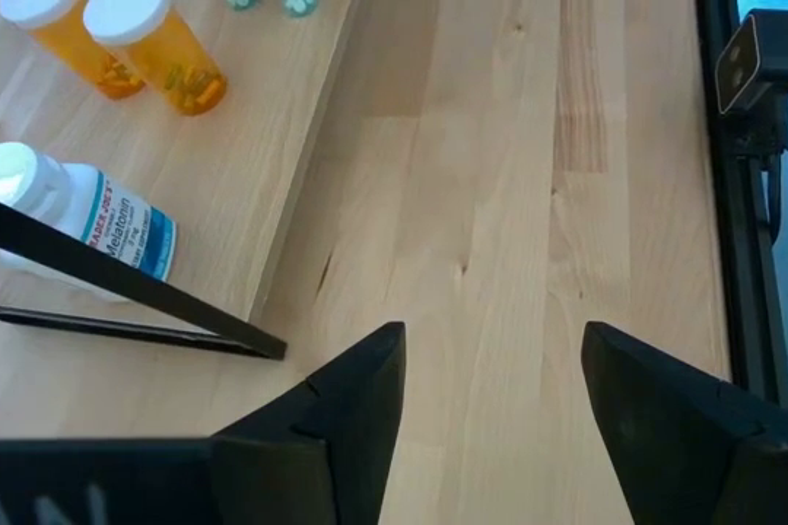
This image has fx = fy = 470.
Q1. Quick check: fingertips to the white bottle near (63,194), along the approach axis, how far?
[a] 6 cm
[b] 10 cm
A1. b

Q2. What translation, sideways and vertical only, points the jaws at the white cap near (134,24)?
[a] 18 cm right and 9 cm down
[b] 18 cm left and 9 cm up
[c] 18 cm right and 9 cm up
[d] 18 cm left and 9 cm down
A2. b

Q3. What would it take, sideways and vertically, for the arm to point at the white bottle near (63,194)?
[a] 18 cm right and 2 cm up
[b] 18 cm left and 2 cm up
A3. b

Q4. Is the white cap near (134,24) beyond where the jaws end up after a 30 cm advance along their pointing direction?
[a] No
[b] Yes
A4. a

